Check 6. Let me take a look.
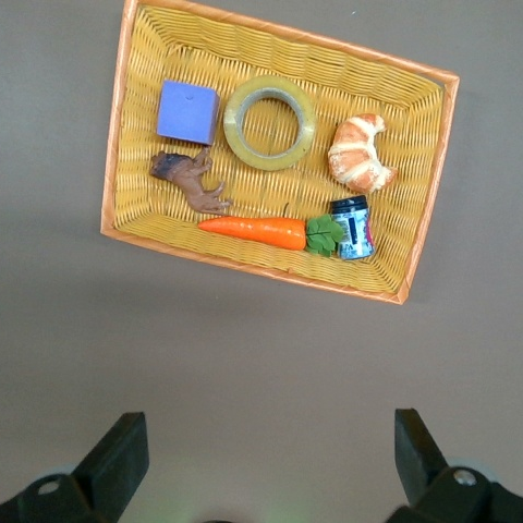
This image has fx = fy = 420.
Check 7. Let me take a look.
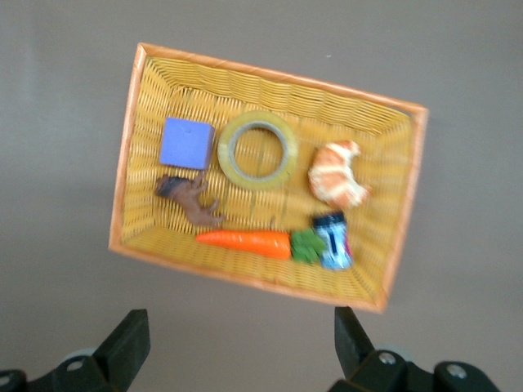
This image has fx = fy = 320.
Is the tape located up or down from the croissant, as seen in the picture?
Up
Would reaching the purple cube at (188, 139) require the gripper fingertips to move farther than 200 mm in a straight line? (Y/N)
Y
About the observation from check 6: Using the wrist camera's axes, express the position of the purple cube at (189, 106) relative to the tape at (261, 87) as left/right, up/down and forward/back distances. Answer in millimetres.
Left: 82 mm / down: 29 mm / back: 17 mm
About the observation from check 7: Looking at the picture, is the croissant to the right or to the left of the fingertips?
Right
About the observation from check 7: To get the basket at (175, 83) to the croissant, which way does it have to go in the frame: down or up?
Down
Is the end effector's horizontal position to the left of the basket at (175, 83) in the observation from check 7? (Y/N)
N
